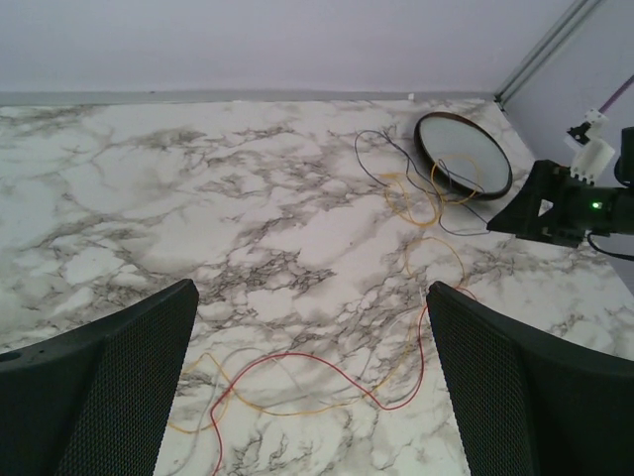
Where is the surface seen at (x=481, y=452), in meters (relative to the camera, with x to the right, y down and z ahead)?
(0.044, 0.057, 0.102)

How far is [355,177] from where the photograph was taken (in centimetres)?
62.2

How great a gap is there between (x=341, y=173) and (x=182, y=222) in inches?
10.17

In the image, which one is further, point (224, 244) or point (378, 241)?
point (378, 241)

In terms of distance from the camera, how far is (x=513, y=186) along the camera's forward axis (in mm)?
745

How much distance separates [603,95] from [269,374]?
82.9 centimetres

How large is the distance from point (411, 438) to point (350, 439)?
76 millimetres

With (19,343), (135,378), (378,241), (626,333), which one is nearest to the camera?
(135,378)

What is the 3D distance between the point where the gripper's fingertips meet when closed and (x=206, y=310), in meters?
0.322

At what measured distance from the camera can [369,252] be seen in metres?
0.556

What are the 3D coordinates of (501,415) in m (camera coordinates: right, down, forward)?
(0.044, 0.041, 0.091)

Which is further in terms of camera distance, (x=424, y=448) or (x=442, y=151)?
(x=442, y=151)

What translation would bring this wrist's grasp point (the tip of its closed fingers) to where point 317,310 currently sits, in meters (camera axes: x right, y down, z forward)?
(0.007, 0.071, 0.336)

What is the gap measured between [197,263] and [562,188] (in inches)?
18.58

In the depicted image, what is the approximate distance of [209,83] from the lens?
24.47 inches

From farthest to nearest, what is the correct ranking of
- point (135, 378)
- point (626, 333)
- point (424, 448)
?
1. point (626, 333)
2. point (424, 448)
3. point (135, 378)

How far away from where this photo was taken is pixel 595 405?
2.38 inches

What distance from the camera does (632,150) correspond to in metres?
0.413

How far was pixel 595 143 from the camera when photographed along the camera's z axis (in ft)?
1.621

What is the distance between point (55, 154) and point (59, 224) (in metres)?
0.103

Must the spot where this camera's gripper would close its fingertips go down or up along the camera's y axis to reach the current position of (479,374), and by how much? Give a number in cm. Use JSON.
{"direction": "down", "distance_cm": 1.8}

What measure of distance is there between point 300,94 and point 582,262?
1.947ft

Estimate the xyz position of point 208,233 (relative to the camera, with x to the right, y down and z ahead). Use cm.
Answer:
(-13.7, -0.7, 49.1)

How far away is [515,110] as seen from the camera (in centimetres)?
92.8

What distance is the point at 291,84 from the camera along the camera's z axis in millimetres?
688

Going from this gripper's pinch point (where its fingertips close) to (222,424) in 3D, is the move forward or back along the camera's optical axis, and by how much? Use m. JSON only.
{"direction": "forward", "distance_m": 0.241}

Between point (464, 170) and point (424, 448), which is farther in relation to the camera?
point (464, 170)
